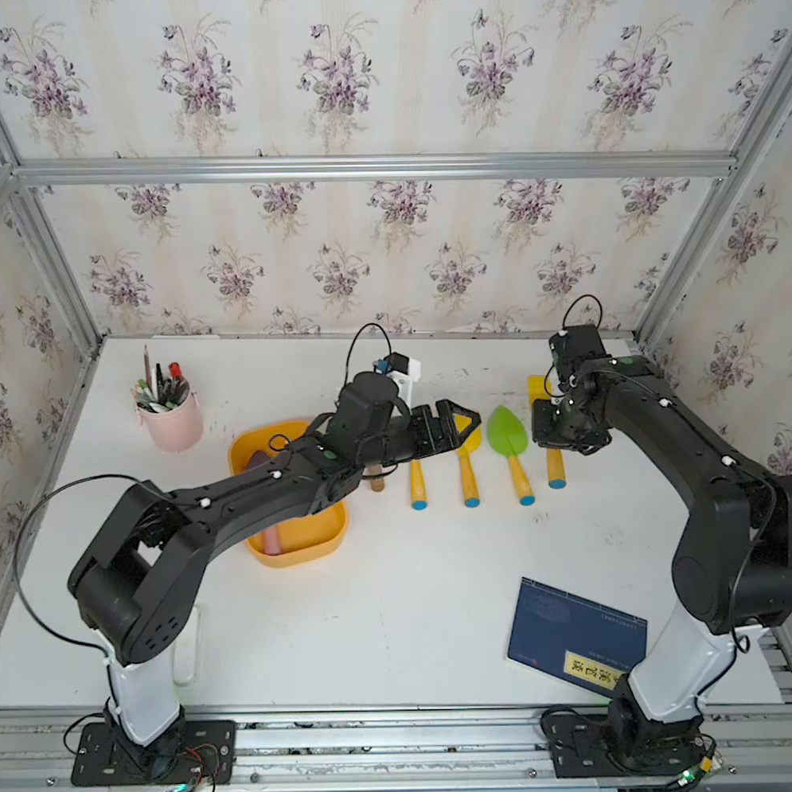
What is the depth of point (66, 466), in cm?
104.0
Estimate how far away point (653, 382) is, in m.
0.642
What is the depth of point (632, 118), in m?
0.939
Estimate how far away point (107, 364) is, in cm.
120.7
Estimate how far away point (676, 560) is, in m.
0.534
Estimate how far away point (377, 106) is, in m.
0.922
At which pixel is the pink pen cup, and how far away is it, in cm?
(165, 405), 95.6 cm
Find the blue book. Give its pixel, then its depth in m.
(588, 642), 0.836 m
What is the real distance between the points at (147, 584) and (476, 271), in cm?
90.2
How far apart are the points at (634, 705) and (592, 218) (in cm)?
80.5
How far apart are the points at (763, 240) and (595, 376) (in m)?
0.546
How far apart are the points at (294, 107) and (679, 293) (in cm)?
82.4
